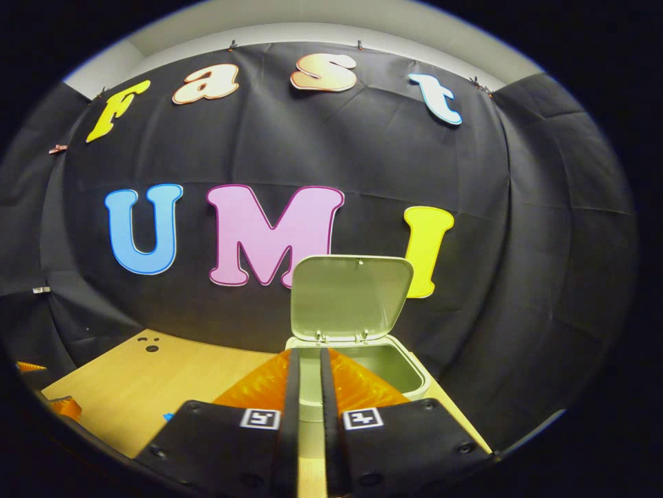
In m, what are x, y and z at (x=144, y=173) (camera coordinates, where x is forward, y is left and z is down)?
(0.437, 0.531, -0.259)

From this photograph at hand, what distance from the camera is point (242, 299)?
57.9cm

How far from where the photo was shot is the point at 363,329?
0.369 m

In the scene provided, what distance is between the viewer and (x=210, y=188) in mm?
487

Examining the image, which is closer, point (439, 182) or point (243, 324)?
point (439, 182)

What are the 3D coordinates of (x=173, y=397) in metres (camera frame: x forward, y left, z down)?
(0.336, 0.401, 0.442)

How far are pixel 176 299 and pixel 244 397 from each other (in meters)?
0.668

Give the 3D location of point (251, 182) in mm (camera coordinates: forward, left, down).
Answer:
(498, 192, -186)

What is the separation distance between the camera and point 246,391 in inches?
3.13

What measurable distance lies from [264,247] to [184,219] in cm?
24.4

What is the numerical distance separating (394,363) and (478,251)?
498 mm

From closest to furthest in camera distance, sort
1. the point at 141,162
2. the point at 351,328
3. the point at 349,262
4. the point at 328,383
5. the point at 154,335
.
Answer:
the point at 328,383 → the point at 349,262 → the point at 351,328 → the point at 141,162 → the point at 154,335

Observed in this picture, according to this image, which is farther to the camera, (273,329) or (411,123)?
(273,329)

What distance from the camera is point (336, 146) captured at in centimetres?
50.4

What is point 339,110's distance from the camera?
48.6cm

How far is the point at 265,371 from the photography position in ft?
0.338

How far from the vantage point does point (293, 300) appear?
331 millimetres

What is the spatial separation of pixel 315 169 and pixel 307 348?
0.445 m

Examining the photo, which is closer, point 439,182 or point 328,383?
point 328,383

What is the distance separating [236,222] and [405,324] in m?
0.598

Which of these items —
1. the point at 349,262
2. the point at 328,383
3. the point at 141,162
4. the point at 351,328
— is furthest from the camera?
the point at 141,162

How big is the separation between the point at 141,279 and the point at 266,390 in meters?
0.731

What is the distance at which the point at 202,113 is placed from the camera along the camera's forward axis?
16.92 inches
